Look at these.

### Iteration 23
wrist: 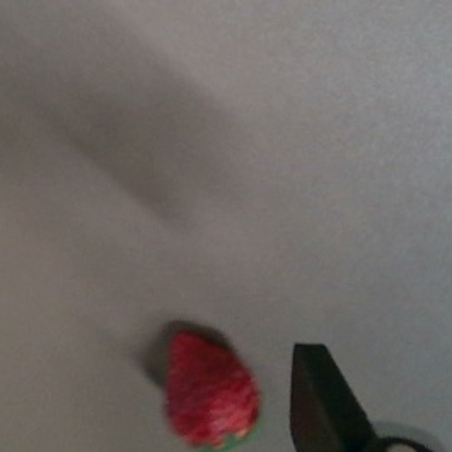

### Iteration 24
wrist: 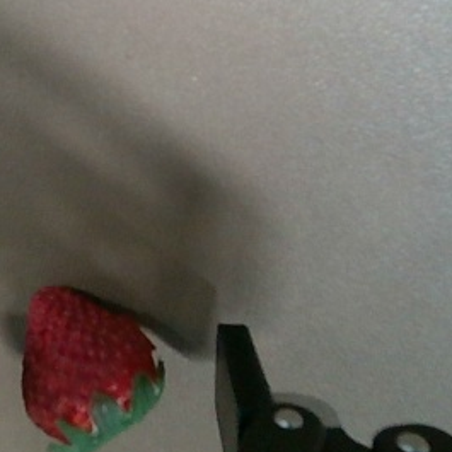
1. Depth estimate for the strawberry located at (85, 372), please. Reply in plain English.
Looks like 5.7 inches.
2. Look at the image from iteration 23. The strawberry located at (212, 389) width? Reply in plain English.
It's about 1.2 inches across.
